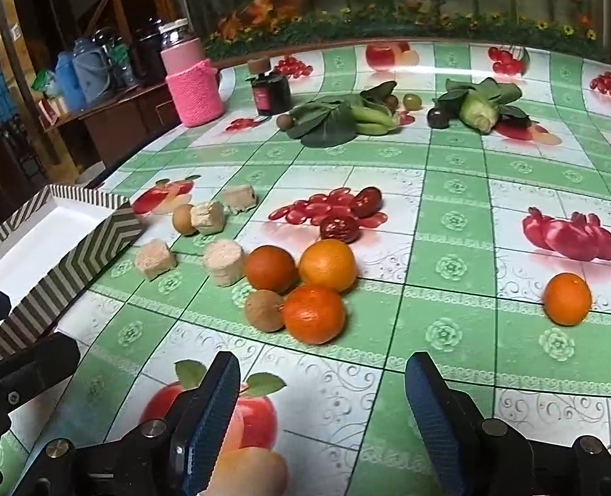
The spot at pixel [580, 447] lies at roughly 5 centimeters from the camera.
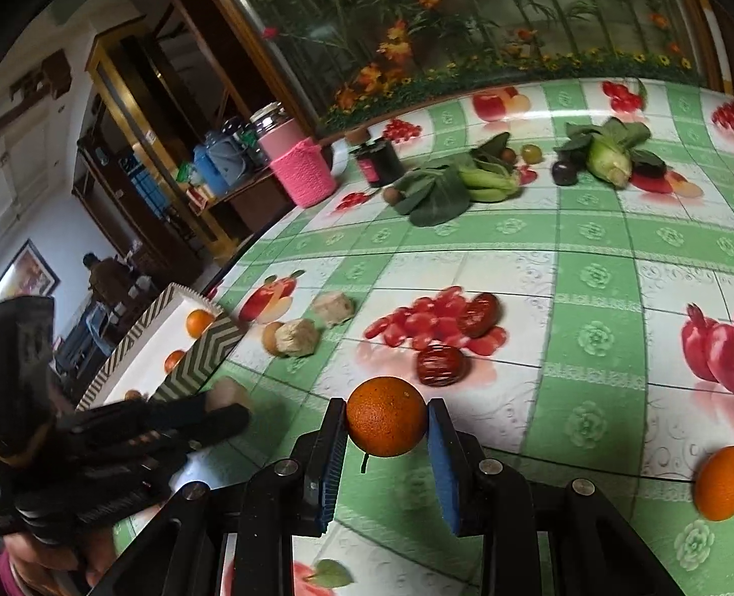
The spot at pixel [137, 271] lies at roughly 310 centimeters from the camera.
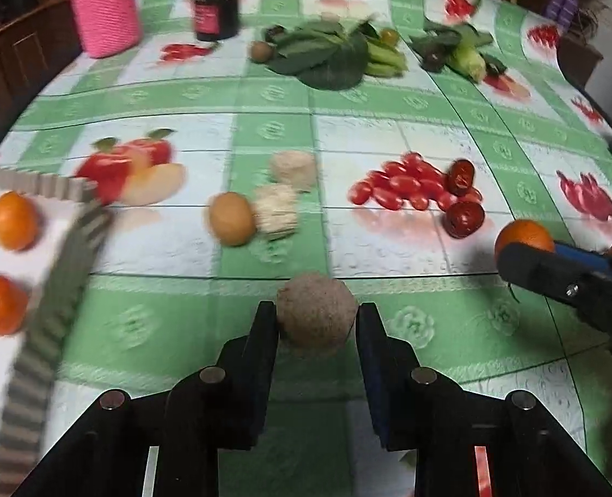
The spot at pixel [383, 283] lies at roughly 17 centimeters from the camera.
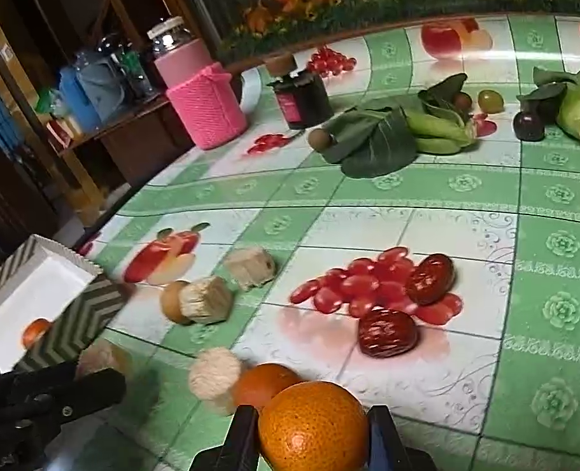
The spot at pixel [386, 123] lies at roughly 30 centimeters from the camera.
